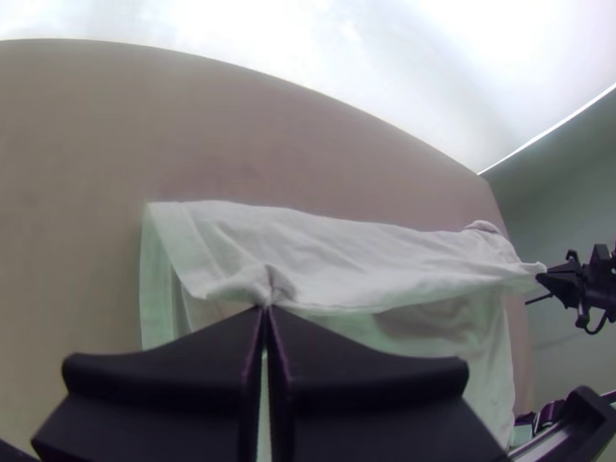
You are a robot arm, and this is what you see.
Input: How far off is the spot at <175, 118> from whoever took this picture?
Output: From the lens, the spot at <175, 118> is about 22.1 cm away.
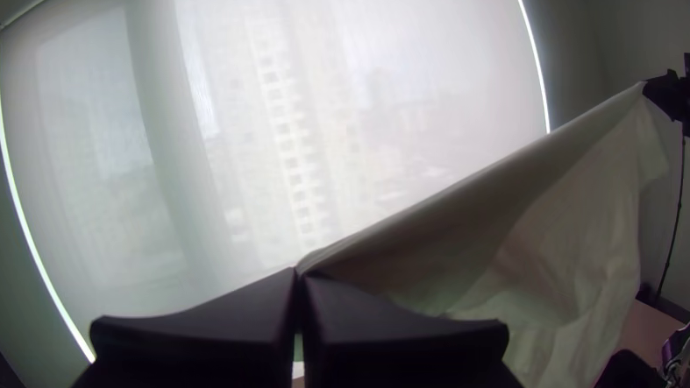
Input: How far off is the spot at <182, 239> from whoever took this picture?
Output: From the lens, the spot at <182, 239> is about 45.0 cm away.
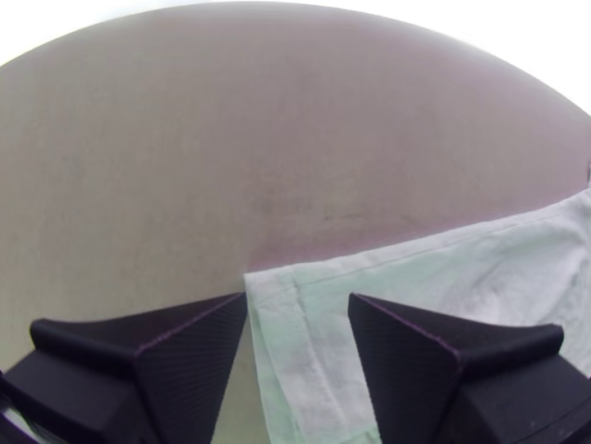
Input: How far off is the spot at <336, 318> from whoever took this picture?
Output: From the lens, the spot at <336, 318> is about 13.5 cm away.
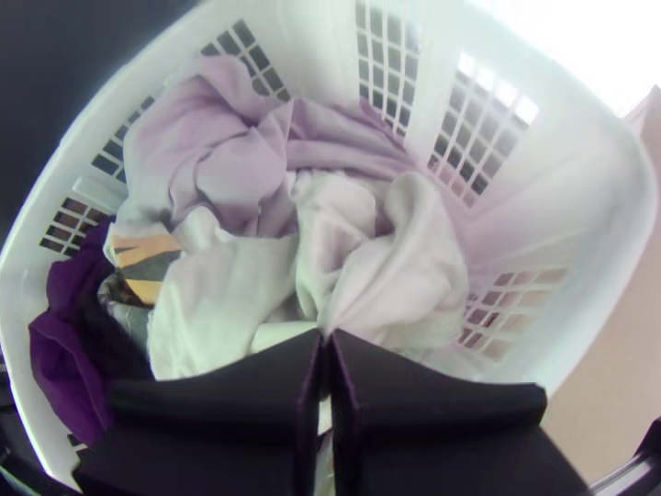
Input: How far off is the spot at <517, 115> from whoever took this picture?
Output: From the lens, the spot at <517, 115> is about 20.6 cm away.
